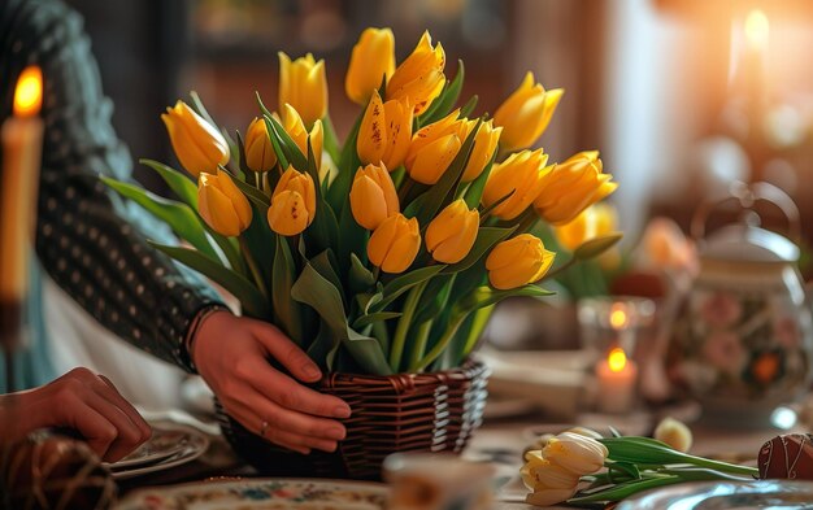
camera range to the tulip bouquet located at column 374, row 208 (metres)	1.48
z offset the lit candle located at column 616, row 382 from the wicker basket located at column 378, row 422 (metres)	0.52
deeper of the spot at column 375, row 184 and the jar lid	jar lid
